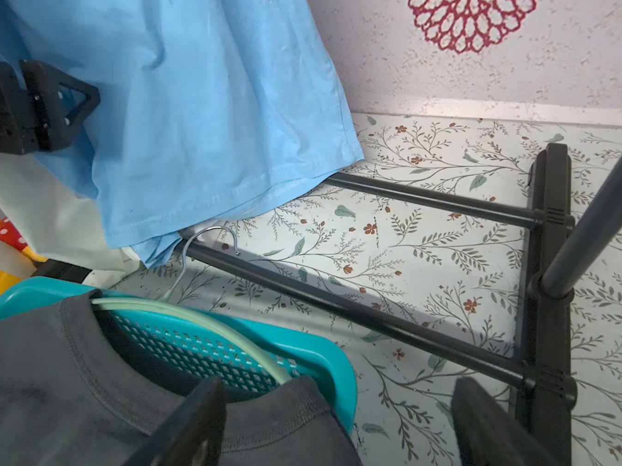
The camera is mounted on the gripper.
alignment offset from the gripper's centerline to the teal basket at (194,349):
left 12.1 cm, down 11.3 cm
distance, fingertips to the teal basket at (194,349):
20.4 cm
